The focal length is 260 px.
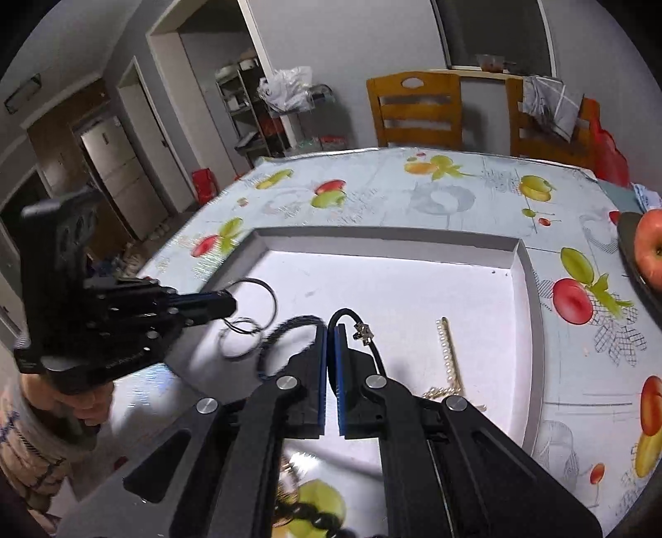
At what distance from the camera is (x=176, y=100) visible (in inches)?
61.53

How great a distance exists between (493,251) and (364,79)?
3.811 ft

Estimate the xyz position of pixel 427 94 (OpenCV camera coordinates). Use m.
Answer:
(0.401, -0.716, 0.786)

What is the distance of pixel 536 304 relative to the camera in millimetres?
133

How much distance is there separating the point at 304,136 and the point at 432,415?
1.554 meters

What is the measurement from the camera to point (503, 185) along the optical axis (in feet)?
0.976

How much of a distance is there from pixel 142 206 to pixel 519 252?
370.1 centimetres

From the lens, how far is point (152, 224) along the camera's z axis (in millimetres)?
2836

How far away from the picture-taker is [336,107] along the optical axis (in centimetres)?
112.4

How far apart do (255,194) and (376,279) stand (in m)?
0.350

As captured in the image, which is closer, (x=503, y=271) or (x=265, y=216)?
(x=503, y=271)

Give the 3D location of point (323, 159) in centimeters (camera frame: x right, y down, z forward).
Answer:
(-1.1, -24.7, 52.1)

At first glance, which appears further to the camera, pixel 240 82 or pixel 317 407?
pixel 240 82

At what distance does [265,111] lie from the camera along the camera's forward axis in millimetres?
2070

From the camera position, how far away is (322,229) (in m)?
0.262

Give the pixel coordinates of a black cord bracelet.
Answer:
(364,335)

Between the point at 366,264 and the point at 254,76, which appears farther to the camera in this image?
the point at 254,76

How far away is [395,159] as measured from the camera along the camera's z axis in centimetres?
43.2
